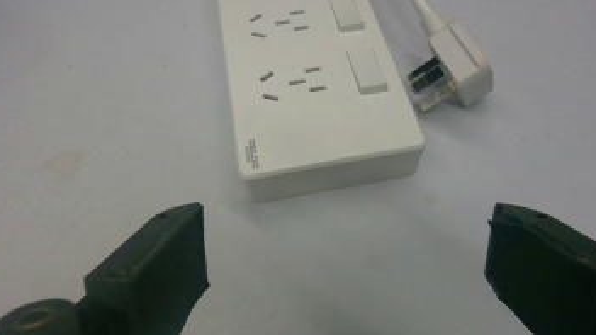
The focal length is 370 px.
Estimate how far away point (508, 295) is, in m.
0.089
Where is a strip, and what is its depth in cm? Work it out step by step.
Pixel: (318, 99)
Endpoints: (231, 100), (400, 79)
Size in the image = √((400 − 231)² + (100 − 79)²) = 170 px
True size ≈ 8.3 cm
Distance = focal length × true size / size in the image = 370 × 8.3 / 170 = 18.1 cm
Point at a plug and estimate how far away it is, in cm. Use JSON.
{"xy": [454, 73], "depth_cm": 17.8}
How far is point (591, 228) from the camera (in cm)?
17.2
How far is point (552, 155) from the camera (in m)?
0.190
